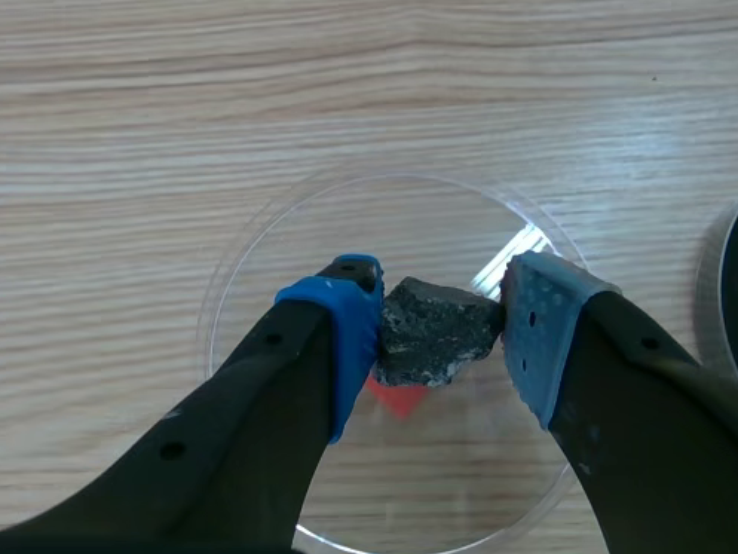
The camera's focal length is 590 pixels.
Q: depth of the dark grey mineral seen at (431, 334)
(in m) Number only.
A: 0.140
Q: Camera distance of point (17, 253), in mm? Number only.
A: 157
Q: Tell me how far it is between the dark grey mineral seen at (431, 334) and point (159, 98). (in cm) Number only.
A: 10.2
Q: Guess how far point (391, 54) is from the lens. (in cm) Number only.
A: 16.8
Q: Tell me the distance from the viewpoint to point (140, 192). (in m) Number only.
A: 0.160
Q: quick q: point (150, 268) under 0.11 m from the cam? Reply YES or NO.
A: NO
